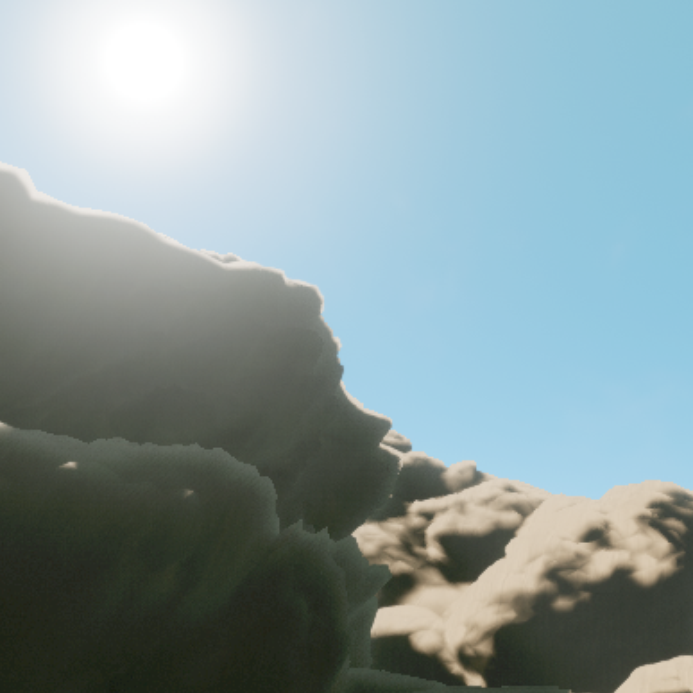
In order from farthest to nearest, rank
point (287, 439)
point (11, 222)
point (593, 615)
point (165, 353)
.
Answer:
point (593, 615) > point (287, 439) > point (11, 222) > point (165, 353)

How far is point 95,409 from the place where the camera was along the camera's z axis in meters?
30.9

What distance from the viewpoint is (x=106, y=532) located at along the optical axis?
44.2ft

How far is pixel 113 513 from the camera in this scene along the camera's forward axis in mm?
13909

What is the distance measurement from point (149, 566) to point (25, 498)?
3.10 m

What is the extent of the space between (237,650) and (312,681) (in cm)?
309

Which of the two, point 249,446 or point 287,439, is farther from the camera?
point 287,439

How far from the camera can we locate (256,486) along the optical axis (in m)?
18.1

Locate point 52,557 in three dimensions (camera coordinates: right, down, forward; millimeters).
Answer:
(-6033, 4421, 12858)

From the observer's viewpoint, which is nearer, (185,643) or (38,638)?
(38,638)

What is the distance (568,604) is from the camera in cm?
6826

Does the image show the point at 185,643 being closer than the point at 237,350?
Yes

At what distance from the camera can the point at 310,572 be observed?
59.1ft

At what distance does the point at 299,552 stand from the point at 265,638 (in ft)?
11.3

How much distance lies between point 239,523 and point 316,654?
166 inches

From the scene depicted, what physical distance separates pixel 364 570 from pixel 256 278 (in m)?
23.2

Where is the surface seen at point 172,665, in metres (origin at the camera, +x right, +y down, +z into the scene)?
(-4.19, 7.91, 14.96)

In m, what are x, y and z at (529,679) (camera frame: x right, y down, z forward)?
(21.89, 39.44, 66.62)

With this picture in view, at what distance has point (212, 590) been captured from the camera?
1618 cm

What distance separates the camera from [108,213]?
36.3 meters

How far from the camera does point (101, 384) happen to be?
103 ft

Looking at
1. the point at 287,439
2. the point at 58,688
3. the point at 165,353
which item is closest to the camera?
the point at 58,688

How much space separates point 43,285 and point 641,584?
7073 cm
